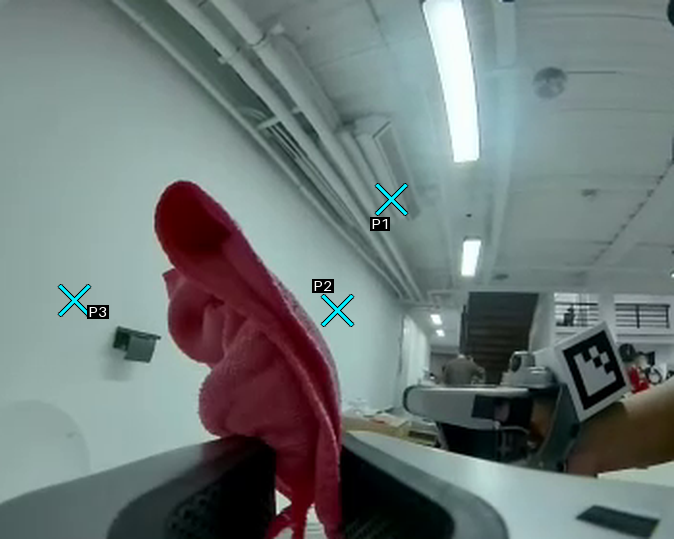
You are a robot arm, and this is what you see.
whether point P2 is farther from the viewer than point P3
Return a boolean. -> True
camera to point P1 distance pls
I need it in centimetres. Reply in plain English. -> It's roughly 247 centimetres from the lens.
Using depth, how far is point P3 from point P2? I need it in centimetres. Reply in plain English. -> 212 centimetres
